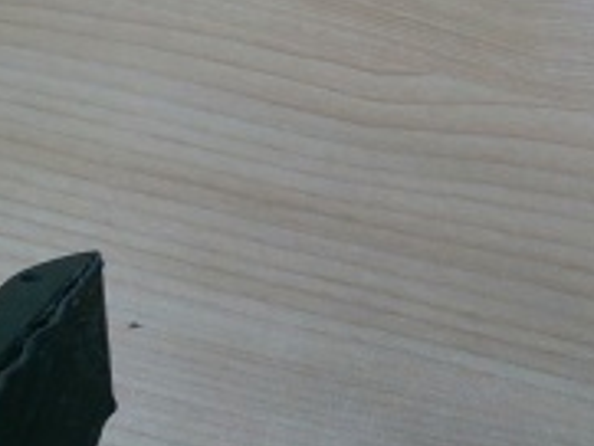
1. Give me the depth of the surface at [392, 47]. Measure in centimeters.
About 19.2cm.
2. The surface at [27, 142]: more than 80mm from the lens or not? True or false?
True.
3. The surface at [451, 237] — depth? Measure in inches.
I'd say 6.2in.
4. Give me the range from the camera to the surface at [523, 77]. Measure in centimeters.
It's about 18.6cm away.
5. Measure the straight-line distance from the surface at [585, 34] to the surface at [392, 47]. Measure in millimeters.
Just about 54mm.
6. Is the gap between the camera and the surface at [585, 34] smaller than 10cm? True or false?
False.
